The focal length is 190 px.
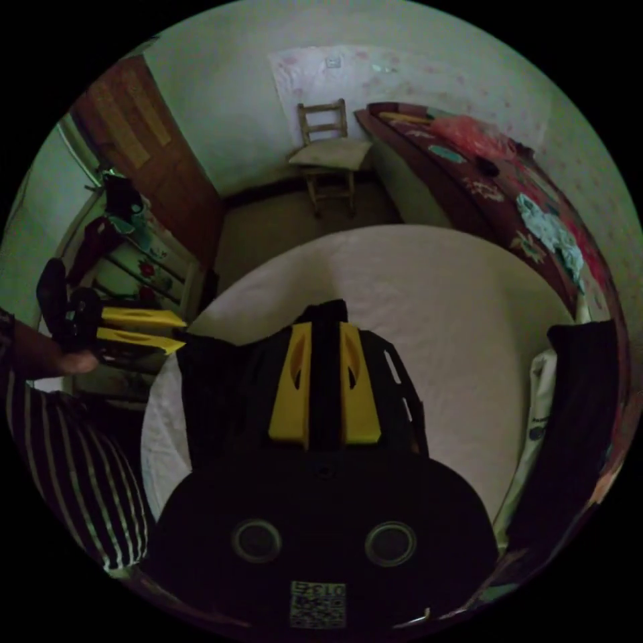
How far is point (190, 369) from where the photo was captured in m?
0.26

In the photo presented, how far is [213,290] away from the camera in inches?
50.42

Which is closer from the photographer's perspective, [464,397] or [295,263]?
[464,397]

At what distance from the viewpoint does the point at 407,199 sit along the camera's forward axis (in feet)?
2.99

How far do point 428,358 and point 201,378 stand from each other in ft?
1.15

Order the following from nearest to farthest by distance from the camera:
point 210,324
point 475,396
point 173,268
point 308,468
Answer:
point 308,468
point 475,396
point 210,324
point 173,268

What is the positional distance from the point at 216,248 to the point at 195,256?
1.111 feet

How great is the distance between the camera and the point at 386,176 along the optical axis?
107.3 centimetres

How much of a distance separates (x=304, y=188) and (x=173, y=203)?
1172mm

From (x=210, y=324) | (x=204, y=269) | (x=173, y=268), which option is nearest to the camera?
(x=210, y=324)

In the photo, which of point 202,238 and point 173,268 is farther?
point 202,238

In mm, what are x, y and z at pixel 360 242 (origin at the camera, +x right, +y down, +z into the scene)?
(67, -154, 319)

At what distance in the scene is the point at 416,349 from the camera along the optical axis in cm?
25.0

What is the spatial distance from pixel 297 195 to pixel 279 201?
186 mm

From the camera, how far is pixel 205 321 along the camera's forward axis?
1.041 ft

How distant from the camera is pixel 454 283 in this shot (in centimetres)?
27.2

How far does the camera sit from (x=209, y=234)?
53.61 inches

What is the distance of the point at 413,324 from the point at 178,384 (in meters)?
0.42

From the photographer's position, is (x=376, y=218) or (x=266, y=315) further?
(x=376, y=218)

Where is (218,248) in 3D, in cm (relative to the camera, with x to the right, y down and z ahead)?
(-96.7, -71.7, 147.9)

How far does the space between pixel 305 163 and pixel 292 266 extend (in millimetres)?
1149

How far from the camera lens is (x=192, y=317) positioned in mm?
990

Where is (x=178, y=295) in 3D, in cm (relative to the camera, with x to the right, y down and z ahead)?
(-83.6, -18.6, 88.6)
